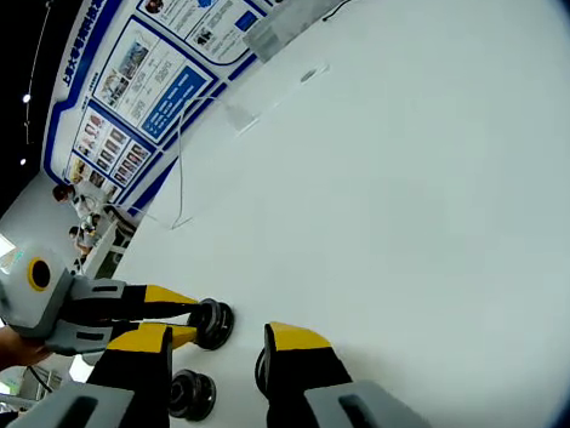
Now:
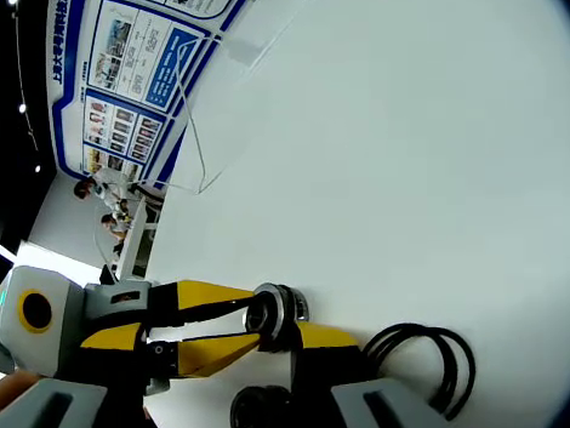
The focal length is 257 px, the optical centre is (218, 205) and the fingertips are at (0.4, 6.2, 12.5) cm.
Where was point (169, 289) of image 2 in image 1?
[140, 288]
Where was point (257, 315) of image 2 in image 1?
[197, 319]
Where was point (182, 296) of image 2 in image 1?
[148, 294]
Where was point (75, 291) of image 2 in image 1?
[67, 274]
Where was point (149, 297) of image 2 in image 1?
[124, 291]
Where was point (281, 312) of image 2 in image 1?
[213, 319]
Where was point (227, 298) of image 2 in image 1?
[179, 301]
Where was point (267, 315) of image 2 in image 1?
[203, 320]
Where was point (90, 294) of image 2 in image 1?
[76, 281]
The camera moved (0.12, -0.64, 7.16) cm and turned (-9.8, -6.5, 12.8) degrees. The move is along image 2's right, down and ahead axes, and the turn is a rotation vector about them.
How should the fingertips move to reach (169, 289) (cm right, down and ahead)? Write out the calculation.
Same point in image 1: (140, 288)
Lens distortion: too large to triangulate
Depth by eye ≈ 16.0 cm
Right of the camera ≈ -3.2 cm
Down from the camera ≈ 5.5 cm
Offset = (right, down, depth) - fingertips = (-3.2, 5.5, 16.0) - (0.4, 6.2, 12.5) = (-3.6, -0.7, 3.5) cm
Between the fingers? no
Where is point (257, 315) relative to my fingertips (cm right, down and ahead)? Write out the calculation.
Same point in image 1: (197, 319)
Lens distortion: small
With the camera's turn undone = (197, 319) rotated by (9.8, 6.5, -12.8) degrees = (246, 269)
Parallax in y = 269 - 315 = -46 px
Pixels from centre = 269 - 205 = 64 px
Depth = (focal length · move down - pixels from centre · move ahead) / parallax = (257 · (-0.64) - 64 · 7.16) / (-46) = (-164.48 - 458.24) / (-46) = -622.72 / (-46) = 13.5 cm
Right of the camera ≈ 2.2 cm
Down from the camera ≈ 6.2 cm
Offset = (right, down, depth) - fingertips = (2.2, 6.2, 13.5) - (0.4, 6.2, 12.5) = (1.8, 0.0, 1.0) cm
Between the fingers? maybe
